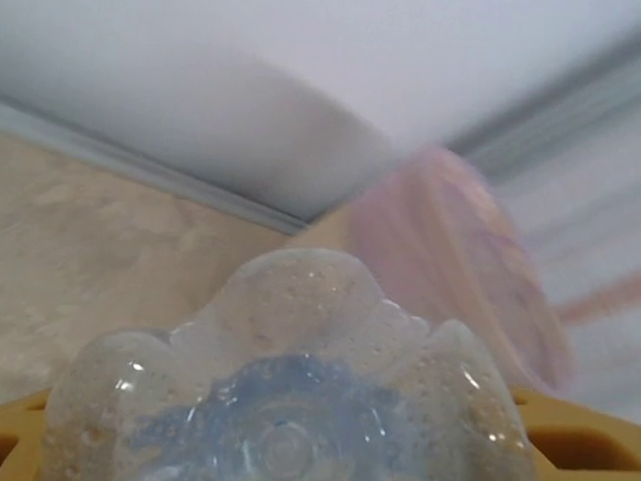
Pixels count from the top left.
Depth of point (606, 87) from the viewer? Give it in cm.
79.1 cm
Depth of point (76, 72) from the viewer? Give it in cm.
58.7 cm
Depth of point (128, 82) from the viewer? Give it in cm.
62.3 cm
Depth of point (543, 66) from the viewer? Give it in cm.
81.4 cm
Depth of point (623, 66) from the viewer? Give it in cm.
80.0 cm
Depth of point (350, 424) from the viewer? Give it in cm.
6.7 cm
